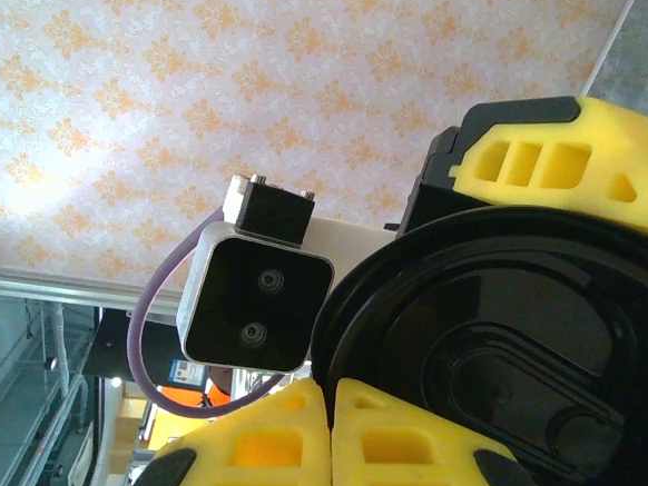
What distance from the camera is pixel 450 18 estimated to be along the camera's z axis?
0.612 metres

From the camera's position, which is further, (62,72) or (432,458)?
(62,72)

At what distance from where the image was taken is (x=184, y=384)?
842 millimetres

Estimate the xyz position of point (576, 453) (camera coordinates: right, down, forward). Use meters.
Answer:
(0.056, 0.047, 0.095)

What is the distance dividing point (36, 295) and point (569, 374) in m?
0.834

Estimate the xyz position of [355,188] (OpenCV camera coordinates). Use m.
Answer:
(0.053, -0.091, 0.724)

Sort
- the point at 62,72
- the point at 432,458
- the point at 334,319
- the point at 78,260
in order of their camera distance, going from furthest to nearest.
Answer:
1. the point at 78,260
2. the point at 62,72
3. the point at 334,319
4. the point at 432,458

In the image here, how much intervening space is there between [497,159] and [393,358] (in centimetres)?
6.1

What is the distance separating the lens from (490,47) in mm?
638

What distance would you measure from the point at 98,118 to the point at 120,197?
4.86 inches

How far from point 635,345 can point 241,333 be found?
0.351 feet

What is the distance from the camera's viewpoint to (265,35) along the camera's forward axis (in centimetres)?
59.8

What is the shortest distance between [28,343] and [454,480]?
532.1 cm

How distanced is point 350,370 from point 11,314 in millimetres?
5044

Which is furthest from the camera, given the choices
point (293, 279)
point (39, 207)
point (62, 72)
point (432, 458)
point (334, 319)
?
point (39, 207)

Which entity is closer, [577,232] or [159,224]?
[577,232]

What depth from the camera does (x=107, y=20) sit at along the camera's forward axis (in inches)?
22.46

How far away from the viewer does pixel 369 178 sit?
0.718m

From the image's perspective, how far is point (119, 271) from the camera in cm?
75.1

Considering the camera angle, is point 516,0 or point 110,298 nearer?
point 516,0

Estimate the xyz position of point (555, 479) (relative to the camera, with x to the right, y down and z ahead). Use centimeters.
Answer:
(5.2, 5.4, 9.7)

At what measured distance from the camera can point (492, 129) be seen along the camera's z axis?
0.116 m

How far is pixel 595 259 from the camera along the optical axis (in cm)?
8.3
